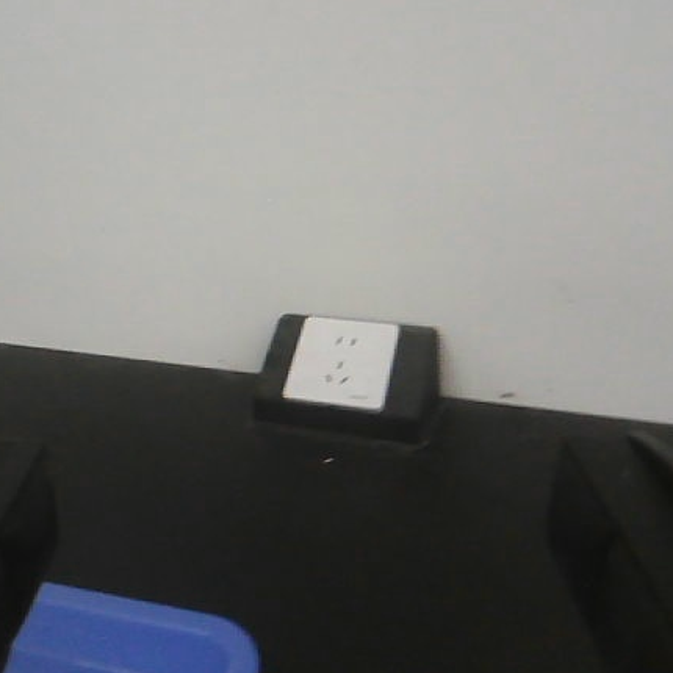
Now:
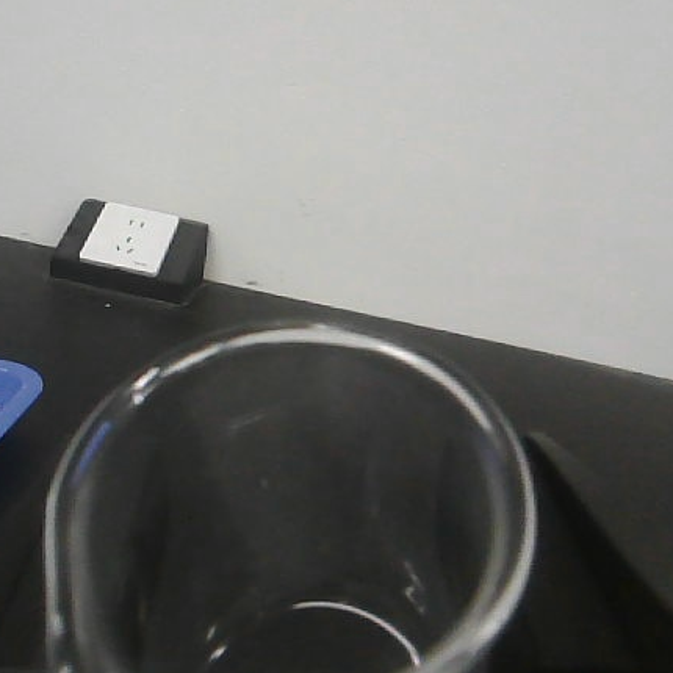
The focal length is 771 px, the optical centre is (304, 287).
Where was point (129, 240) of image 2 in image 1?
[340, 365]
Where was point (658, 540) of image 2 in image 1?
on the gripper
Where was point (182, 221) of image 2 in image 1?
[403, 330]
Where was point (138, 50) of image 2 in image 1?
[321, 129]
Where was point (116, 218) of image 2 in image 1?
[321, 337]
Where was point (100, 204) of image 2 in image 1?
[300, 320]
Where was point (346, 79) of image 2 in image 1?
[605, 112]
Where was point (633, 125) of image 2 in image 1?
out of view
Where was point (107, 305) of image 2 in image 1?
[327, 462]
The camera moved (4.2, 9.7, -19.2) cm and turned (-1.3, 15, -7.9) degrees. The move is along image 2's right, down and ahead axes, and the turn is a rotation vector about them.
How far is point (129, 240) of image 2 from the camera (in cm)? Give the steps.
Match in image 1: (340, 365)
Lens distortion: small
Without the rotation = (340, 365) rotated by (1.3, -15, 7.9) degrees = (126, 339)
Shift in y = 339 - 240 = 99 px
Pixels from centre = 339 - 287 = 52 px
Depth = (focal length * move down - pixels from centre * move ahead) / shift = (771 * 9.7 - 52 * (-19.2)) / 99 = (7478.7 - (-998.4)) / 99 = 8477.1 / 99 = 85.6 cm
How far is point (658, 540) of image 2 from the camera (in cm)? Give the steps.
Match in image 1: it moves with the camera, so can't triangulate
Depth by eye ~ 8.6 cm
